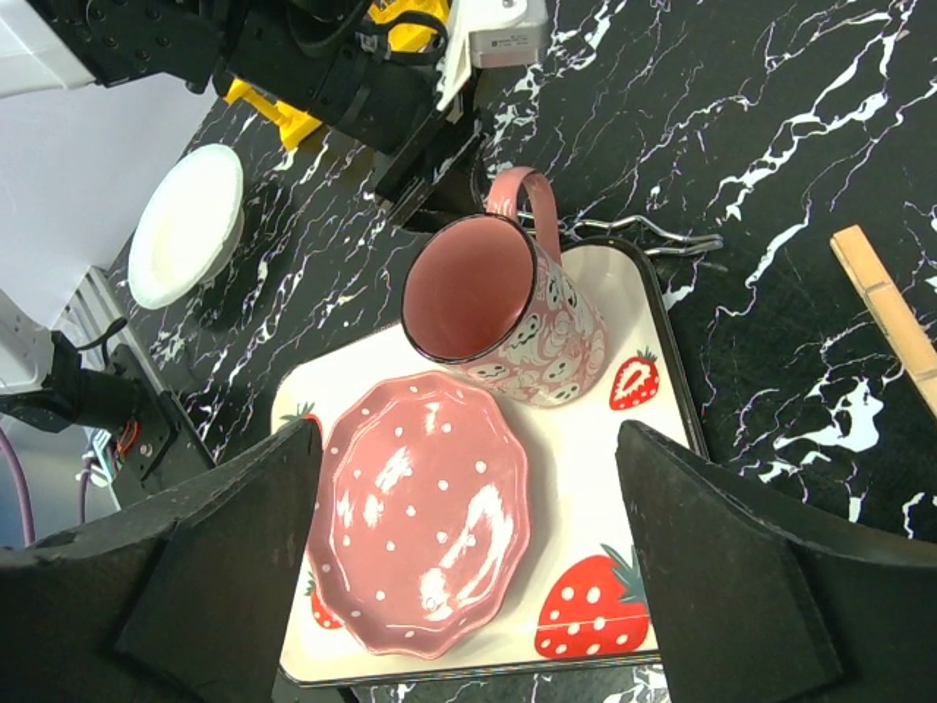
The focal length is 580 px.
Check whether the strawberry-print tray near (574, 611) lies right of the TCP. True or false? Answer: true
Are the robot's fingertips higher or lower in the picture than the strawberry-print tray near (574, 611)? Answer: higher
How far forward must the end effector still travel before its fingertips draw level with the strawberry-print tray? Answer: about 0.024 metres
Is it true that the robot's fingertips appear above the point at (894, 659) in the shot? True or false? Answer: true
